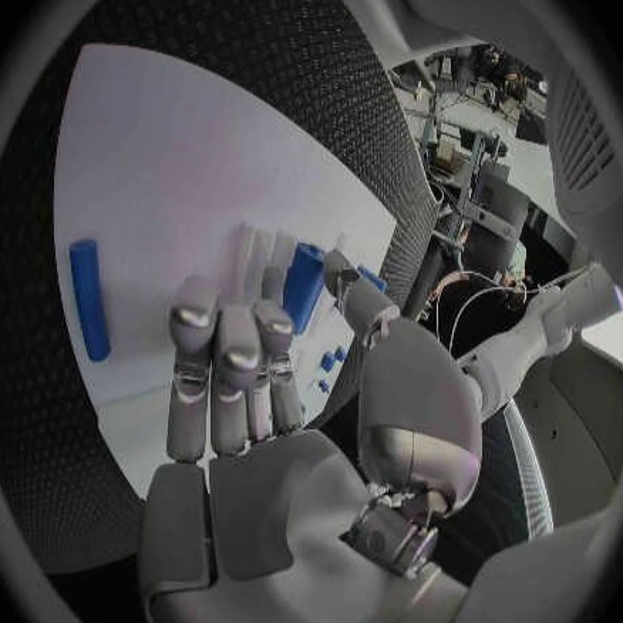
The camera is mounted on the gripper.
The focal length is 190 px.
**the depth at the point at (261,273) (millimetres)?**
144 millimetres from the camera.

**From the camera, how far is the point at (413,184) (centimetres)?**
Somewhere near 29.8 centimetres.

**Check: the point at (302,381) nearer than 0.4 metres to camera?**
yes

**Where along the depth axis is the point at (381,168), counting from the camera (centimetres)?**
The camera is 21.0 centimetres from the point at (381,168).

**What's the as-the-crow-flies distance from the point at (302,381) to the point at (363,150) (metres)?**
Close to 0.258 metres.

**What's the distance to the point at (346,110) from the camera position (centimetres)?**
Depth: 13.4 centimetres.

